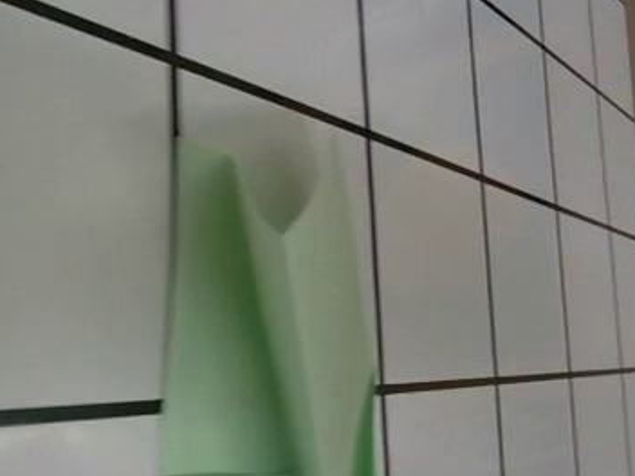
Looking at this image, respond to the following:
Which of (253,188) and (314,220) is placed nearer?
(253,188)

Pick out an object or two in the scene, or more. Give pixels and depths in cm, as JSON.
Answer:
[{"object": "paper", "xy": [275, 422], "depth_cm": 22.0}]

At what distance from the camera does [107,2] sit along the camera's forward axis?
0.196 meters

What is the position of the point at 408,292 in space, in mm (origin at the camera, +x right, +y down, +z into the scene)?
(37, 23, 296)

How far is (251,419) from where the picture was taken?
0.697 ft

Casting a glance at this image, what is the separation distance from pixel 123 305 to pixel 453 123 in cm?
21.6

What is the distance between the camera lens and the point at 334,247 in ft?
0.851

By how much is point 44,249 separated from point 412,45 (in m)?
0.213

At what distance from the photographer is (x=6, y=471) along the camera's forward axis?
0.149m

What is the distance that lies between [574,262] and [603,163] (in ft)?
0.360

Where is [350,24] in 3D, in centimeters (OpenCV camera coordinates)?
(1.2, -8.3, 29.1)

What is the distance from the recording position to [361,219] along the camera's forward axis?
0.276 metres

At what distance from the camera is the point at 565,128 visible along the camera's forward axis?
1.572 feet

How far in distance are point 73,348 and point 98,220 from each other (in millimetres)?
34

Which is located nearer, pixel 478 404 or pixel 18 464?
pixel 18 464

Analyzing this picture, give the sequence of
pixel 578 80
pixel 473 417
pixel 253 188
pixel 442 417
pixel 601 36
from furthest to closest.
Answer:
pixel 601 36, pixel 578 80, pixel 473 417, pixel 442 417, pixel 253 188

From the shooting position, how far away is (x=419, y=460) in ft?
0.929

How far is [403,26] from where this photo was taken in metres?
0.326
